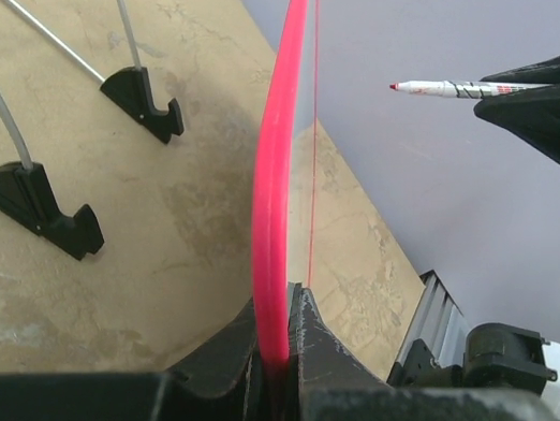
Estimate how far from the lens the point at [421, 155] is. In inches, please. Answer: about 26.0 in
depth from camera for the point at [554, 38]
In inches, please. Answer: about 21.0 in
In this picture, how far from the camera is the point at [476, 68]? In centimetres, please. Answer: about 58.7 cm
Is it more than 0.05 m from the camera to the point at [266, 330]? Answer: yes
